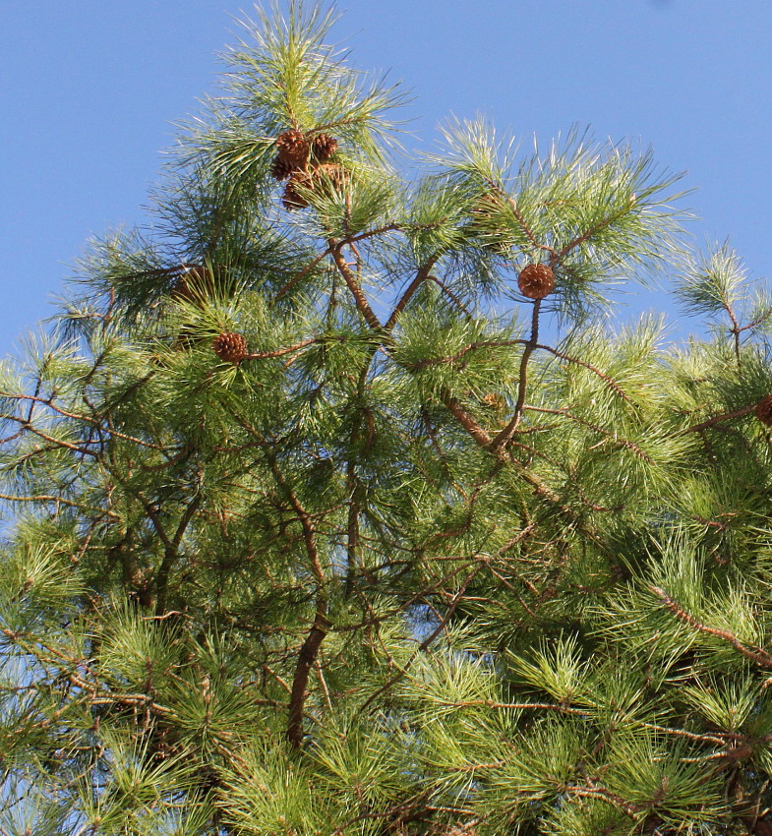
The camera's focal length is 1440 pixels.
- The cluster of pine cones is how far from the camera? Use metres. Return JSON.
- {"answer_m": 2.41}
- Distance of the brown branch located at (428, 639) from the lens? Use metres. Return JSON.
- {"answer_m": 2.24}
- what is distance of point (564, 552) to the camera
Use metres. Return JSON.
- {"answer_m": 2.44}
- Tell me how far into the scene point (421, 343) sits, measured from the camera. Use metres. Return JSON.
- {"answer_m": 2.28}
